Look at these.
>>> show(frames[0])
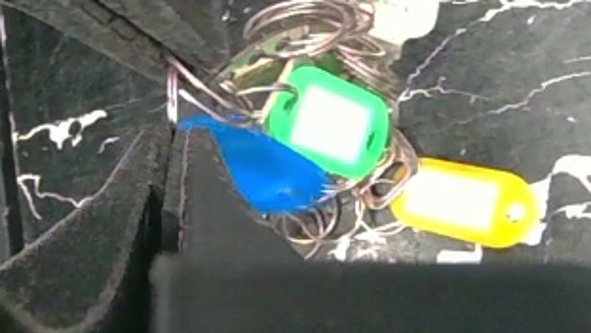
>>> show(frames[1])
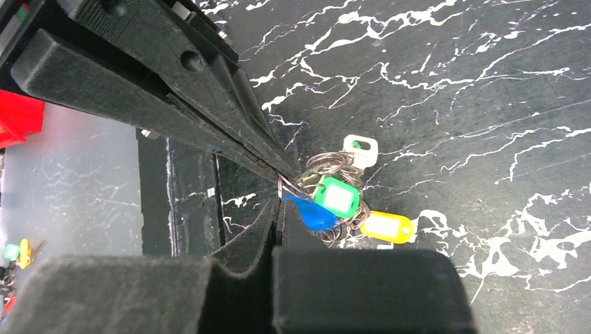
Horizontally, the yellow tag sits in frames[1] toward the right.
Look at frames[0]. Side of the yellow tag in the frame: right.
